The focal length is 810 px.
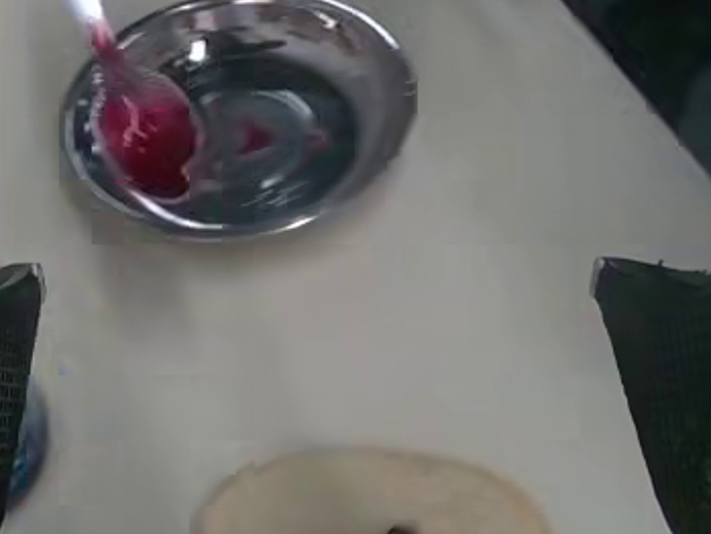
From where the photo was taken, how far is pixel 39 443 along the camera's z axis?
248 mm

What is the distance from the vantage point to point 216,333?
0.28m

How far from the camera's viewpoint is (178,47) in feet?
1.10

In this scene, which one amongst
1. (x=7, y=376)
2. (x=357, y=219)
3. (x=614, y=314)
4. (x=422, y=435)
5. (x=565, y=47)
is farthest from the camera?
(x=565, y=47)

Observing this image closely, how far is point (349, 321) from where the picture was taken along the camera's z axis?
0.28m

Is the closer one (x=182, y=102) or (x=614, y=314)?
(x=614, y=314)

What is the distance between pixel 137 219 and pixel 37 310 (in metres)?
0.19

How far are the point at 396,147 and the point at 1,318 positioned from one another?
235mm

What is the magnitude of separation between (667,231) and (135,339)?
19.2 cm

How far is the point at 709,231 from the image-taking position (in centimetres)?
30.2

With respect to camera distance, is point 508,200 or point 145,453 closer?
point 145,453

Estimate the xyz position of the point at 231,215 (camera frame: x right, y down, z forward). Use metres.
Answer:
(-0.047, -0.019, 0.298)

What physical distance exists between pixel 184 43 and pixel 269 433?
6.88 inches

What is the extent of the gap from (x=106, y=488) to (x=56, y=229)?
0.11 m

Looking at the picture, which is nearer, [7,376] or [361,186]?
[7,376]

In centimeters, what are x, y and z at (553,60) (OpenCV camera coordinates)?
(8.3, -8.8, 34.9)

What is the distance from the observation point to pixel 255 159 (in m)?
0.32

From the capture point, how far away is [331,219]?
0.30m

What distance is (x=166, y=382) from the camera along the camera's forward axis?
268 millimetres

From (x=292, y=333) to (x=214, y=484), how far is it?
0.187ft

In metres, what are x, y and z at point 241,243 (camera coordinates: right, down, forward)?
(-0.043, -0.009, 0.298)

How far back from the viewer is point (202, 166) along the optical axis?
31.9 centimetres

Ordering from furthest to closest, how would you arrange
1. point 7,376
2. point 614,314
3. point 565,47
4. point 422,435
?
point 565,47 > point 422,435 > point 614,314 > point 7,376
